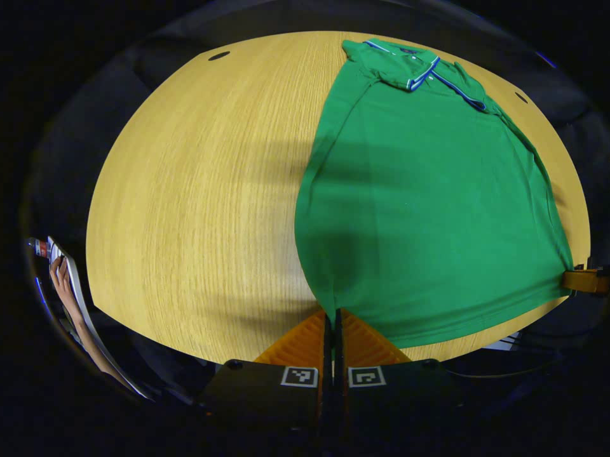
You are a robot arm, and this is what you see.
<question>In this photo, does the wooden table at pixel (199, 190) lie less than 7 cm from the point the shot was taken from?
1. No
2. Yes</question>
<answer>1</answer>
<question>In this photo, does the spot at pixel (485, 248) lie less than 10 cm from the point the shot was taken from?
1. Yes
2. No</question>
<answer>2</answer>
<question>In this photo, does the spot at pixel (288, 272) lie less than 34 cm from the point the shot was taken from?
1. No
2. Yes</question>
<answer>2</answer>
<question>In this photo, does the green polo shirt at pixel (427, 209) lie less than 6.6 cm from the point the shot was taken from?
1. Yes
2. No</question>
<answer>2</answer>
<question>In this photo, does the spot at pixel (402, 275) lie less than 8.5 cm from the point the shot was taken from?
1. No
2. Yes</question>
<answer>1</answer>
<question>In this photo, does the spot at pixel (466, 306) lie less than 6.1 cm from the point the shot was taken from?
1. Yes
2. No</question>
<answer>2</answer>
